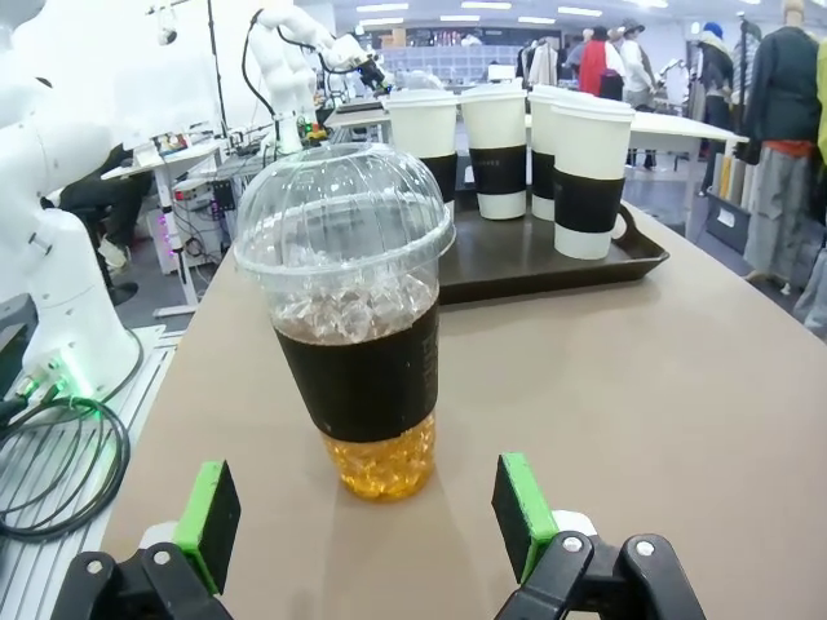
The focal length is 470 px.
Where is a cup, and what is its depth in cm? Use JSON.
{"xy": [492, 106], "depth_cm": 51.1}
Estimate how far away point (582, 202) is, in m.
0.442
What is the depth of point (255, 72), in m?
1.911
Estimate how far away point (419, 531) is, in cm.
22.6
